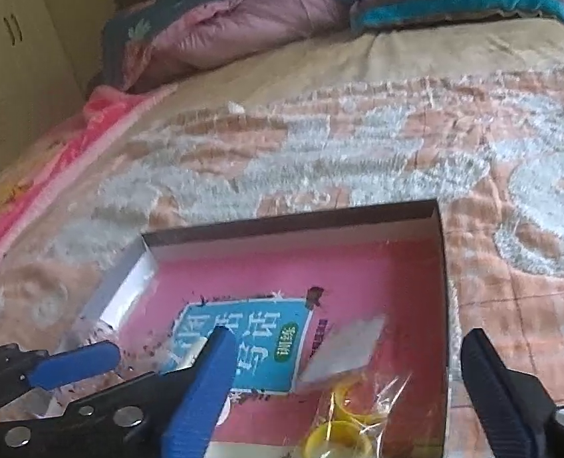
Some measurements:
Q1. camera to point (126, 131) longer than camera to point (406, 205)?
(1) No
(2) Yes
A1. (2)

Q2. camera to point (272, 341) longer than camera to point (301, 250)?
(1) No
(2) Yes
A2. (1)

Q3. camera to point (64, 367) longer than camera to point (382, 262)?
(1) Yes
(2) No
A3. (2)

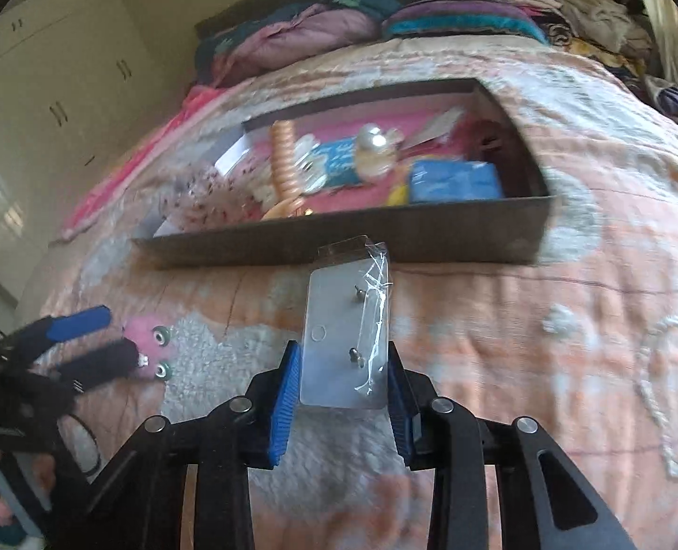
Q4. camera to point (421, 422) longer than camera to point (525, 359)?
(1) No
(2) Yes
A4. (1)

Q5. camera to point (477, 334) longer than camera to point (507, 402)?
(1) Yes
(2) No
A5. (1)

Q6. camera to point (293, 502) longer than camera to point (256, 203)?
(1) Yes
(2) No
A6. (2)

